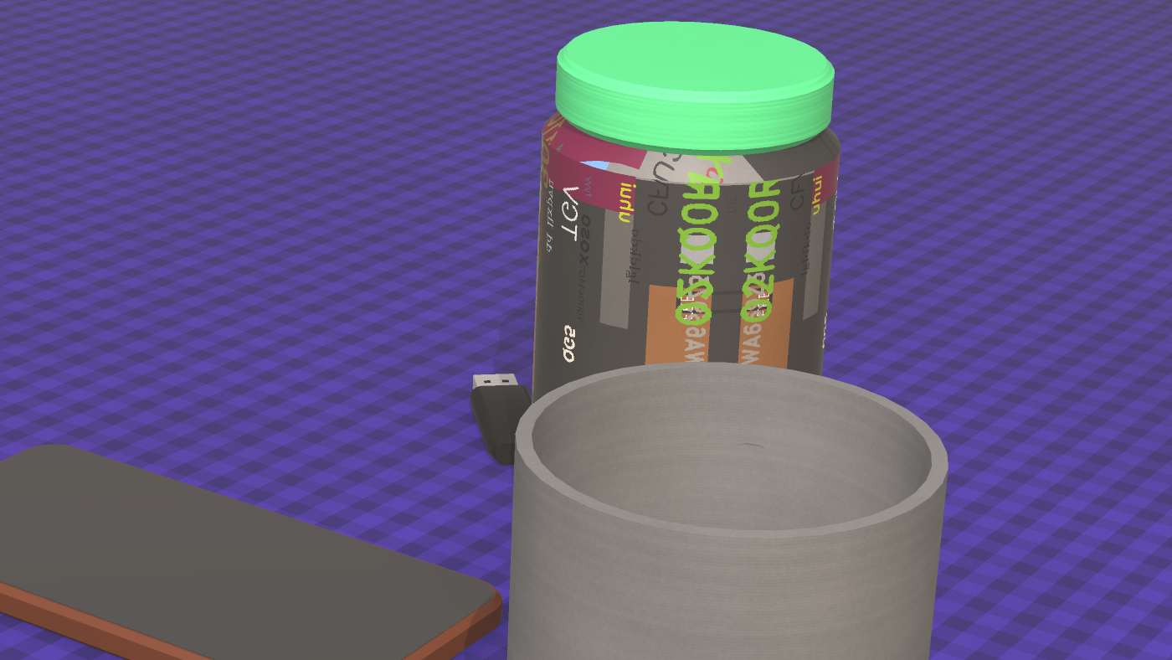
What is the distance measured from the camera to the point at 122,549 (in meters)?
0.641

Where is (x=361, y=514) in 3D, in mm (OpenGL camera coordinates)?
(-58, -48, -683)

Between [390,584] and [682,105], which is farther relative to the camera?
[390,584]

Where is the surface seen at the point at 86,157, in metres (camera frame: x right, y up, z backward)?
(-0.181, 0.063, -0.952)

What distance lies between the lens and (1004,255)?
0.895 m

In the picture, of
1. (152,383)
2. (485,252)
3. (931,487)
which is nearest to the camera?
(931,487)

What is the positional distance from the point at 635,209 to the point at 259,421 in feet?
0.597

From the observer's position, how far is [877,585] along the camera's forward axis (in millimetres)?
462

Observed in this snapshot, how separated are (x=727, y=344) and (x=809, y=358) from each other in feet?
0.090

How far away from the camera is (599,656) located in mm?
466

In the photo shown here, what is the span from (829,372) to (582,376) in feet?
0.612

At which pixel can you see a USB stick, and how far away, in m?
[499,412], 0.730 m

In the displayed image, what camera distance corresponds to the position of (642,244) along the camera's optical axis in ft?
1.964

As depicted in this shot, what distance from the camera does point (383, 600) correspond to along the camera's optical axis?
2.038ft

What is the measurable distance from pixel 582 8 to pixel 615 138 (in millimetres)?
595

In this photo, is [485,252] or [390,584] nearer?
[390,584]

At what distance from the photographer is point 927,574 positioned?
0.476 metres

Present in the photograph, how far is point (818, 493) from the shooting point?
0.524m
